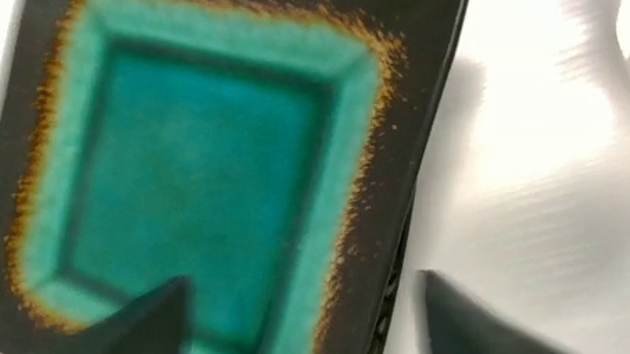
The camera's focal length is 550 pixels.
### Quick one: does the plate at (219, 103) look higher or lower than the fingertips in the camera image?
higher

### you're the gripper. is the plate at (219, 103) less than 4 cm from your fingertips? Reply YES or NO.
NO

